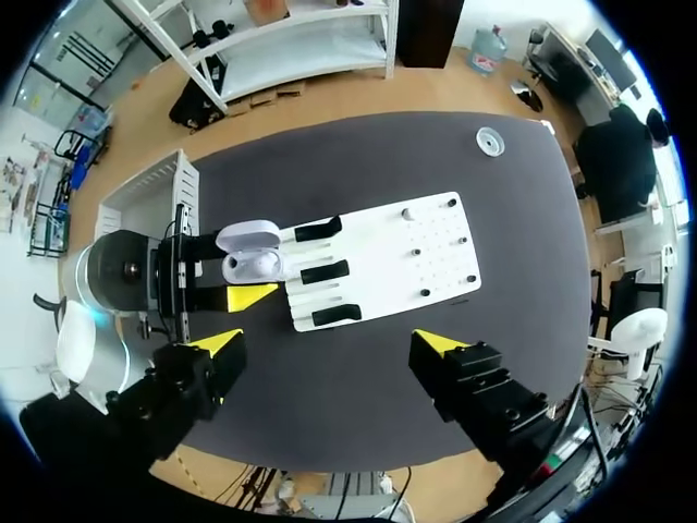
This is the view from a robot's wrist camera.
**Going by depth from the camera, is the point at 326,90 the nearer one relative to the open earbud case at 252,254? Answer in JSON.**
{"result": false}

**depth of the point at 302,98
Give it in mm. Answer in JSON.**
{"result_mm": 1208}

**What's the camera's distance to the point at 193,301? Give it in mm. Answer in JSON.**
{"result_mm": 174}

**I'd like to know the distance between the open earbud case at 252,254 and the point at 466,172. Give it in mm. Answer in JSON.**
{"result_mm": 364}

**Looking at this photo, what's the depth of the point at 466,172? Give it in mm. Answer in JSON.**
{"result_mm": 333}

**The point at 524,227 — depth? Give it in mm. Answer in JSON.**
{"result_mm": 312}

